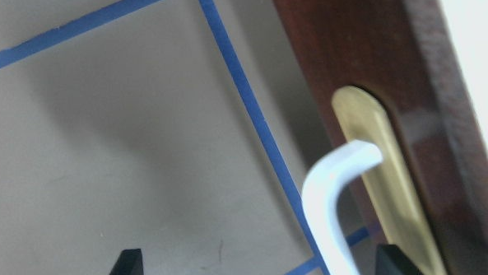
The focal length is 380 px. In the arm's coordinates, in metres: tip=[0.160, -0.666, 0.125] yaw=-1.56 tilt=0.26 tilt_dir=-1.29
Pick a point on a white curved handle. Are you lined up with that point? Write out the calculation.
White curved handle: at (346, 162)
Spot straight below the gripper: (203, 189)
Offset right in the picture ≈ 0.025 m
Offset up in the picture ≈ 0.042 m
Picture right, in the arm's axes = (cos(yaw), sin(yaw)) = (cos(-1.56), sin(-1.56)) = (0.011, -1.000)
Picture up, in the arm's axes = (-sin(yaw), cos(yaw)) = (1.000, 0.011)
Move = offset right × picture right + offset up × picture up = 0.025 × (0.011, -1.000) + 0.042 × (1.000, 0.011) = (0.042, -0.025) m
New position = tip + move = (0.160, -0.666) + (0.042, -0.025) = (0.202, -0.691) m
Length of the move = √(0.042² + (-0.025)²) = 0.049 m
Lined up (within 0.02 m)? 0.049 ≥ 0.02, so no
